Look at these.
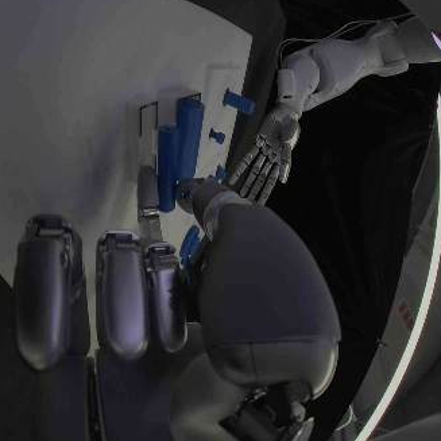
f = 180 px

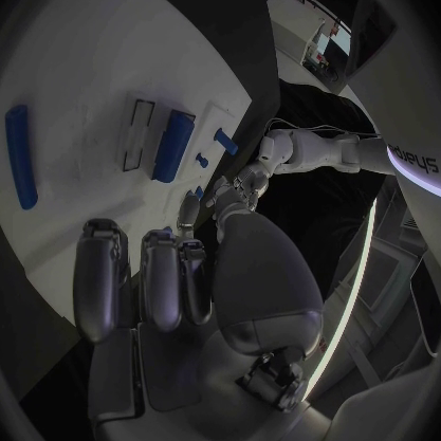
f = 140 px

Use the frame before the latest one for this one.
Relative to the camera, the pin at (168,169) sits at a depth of 4.9 inches.
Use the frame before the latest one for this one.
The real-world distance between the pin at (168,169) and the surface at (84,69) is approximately 3.0 inches.
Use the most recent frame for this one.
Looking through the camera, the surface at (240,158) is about 21.9 inches away.
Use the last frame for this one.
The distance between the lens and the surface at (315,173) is 41.0 inches.
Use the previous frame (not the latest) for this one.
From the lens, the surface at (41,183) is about 2.6 inches away.
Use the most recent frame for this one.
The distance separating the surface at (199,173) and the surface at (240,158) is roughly 12.6 inches.
